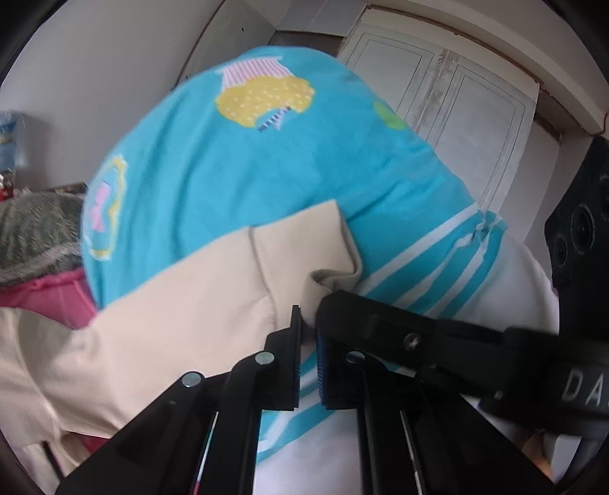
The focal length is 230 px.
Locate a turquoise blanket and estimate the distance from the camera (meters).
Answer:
(236, 167), 0.210 meters

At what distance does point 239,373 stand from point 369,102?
271 mm

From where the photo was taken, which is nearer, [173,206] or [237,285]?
[237,285]

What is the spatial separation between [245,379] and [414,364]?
0.060 meters

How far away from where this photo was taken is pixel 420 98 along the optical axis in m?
1.239

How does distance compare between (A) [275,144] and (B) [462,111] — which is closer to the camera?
(A) [275,144]

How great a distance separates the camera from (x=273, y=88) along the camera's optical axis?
0.686 ft

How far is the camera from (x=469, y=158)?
116.3 cm

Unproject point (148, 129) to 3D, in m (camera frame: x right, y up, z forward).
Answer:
(-0.205, 0.166, 0.223)

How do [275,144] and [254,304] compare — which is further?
[275,144]

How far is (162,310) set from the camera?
16.6 cm

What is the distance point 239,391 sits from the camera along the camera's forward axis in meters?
0.062

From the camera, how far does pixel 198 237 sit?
0.210 metres

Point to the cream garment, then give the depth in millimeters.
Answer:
[182, 300], 164 millimeters

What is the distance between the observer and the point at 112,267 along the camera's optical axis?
229mm

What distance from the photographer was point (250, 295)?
0.493ft

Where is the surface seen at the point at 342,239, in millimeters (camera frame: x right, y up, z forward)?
(27, 12, 165)

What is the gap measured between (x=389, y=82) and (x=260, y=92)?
5.617 feet

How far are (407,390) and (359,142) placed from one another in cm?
20.4
